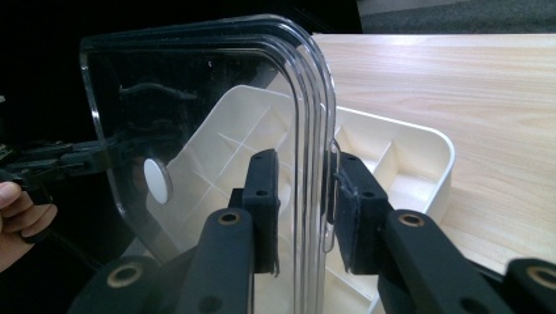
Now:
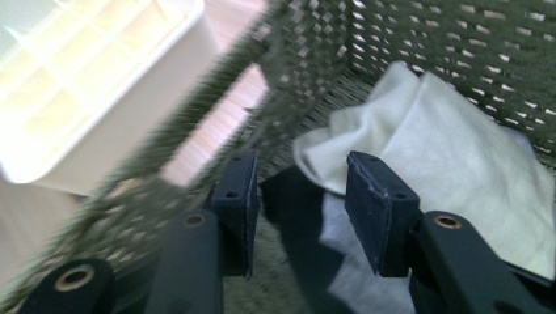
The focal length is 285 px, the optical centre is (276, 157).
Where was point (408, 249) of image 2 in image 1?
on the gripper
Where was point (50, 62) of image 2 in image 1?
hidden
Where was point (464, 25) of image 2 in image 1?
out of view
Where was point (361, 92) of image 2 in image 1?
out of view
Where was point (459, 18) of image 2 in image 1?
out of view
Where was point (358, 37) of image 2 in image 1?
out of view
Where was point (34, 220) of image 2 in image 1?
out of view
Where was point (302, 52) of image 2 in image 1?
out of view
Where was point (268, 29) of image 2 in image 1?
out of view
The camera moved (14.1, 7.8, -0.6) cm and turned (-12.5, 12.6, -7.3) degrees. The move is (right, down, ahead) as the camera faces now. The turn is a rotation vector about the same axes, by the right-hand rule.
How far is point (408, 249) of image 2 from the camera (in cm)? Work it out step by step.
Same point in image 1: it moves with the camera, so can't triangulate
Depth by eye ~ 7.2 cm
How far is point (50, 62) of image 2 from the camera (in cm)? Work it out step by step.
Same point in image 1: hidden, so can't triangulate
Depth by eye ~ 30.6 cm
